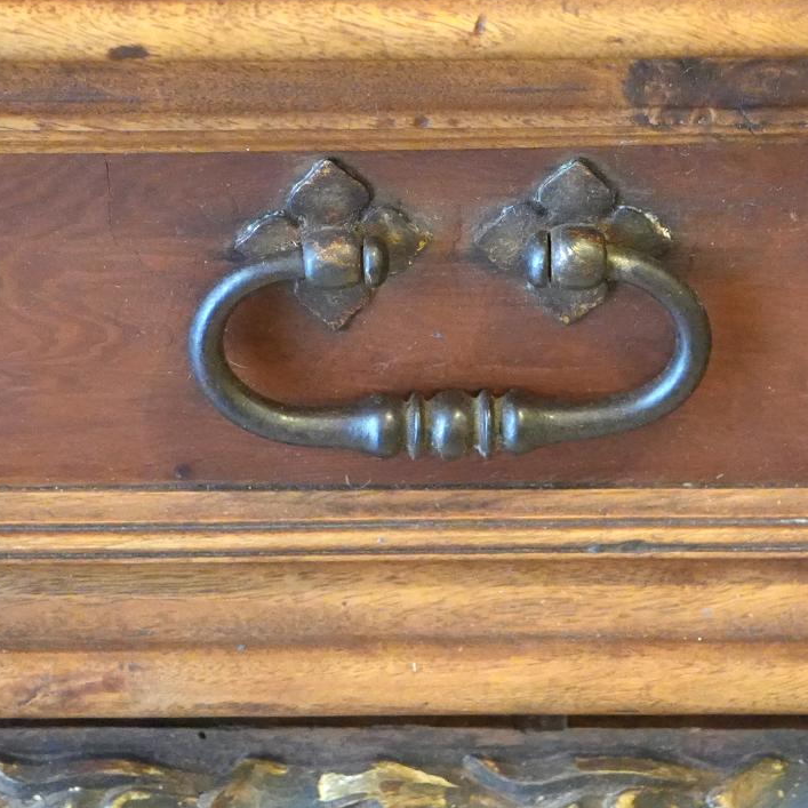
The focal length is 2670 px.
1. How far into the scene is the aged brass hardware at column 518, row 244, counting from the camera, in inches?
Approx. 23.6 inches
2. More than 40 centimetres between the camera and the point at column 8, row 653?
Yes
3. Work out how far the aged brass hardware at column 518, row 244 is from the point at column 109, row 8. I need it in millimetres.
Approx. 107 millimetres
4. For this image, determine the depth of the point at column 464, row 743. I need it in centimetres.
Approx. 65.9 centimetres
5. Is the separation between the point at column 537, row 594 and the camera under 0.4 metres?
No
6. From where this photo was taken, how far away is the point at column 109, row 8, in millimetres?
Approx. 558 millimetres
